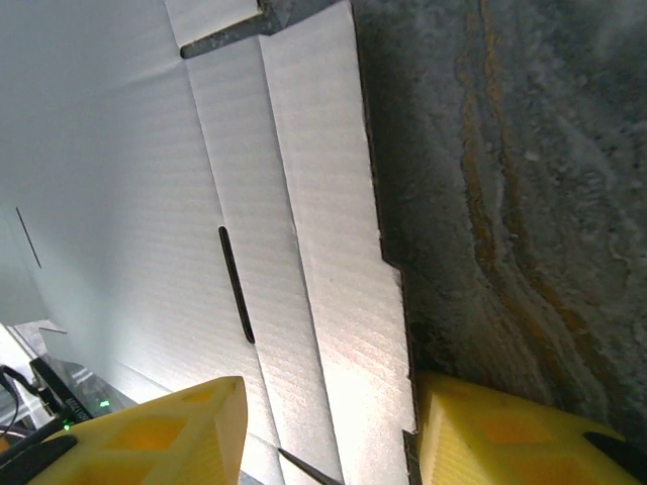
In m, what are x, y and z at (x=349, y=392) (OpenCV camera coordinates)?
(0.006, 0.038, 0.100)

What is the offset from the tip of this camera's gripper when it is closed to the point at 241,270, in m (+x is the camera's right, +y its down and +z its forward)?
(-0.026, -0.027, 0.022)

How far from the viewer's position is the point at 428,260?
7.9 centimetres

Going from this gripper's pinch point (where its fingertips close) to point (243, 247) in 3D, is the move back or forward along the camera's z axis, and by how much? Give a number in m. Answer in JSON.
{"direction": "forward", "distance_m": 0.017}

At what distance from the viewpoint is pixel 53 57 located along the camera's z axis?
0.457ft

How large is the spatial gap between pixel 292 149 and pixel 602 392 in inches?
2.93

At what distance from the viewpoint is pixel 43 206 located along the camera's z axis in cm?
20.4

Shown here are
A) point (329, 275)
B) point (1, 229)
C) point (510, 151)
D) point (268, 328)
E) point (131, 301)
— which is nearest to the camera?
point (510, 151)

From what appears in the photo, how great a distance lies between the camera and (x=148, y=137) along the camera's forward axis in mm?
121

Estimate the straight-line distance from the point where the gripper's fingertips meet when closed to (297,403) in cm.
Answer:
3.3

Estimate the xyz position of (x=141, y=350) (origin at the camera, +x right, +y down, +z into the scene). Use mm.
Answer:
(-91, 53, 195)

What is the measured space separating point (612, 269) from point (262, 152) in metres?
0.07

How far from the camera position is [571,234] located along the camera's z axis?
0.202ft

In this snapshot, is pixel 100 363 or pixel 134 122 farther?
pixel 100 363

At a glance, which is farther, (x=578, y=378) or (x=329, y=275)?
(x=329, y=275)

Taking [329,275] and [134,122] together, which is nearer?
[329,275]

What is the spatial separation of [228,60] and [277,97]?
1.7 centimetres

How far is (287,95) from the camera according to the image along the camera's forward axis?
81 mm

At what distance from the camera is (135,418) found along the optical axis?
0.235ft

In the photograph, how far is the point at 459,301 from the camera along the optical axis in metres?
0.08

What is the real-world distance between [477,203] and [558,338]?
0.092 feet

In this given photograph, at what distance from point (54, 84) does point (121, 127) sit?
0.148 feet

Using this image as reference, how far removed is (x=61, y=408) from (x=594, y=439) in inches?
19.28

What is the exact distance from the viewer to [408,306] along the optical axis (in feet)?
0.28

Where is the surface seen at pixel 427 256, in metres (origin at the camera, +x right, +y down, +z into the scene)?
(0.020, 0.003, 0.079)

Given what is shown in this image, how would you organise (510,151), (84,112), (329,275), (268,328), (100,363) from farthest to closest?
1. (100,363)
2. (84,112)
3. (268,328)
4. (329,275)
5. (510,151)

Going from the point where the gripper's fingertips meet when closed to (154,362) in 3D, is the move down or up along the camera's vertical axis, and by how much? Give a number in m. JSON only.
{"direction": "down", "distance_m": 0.022}
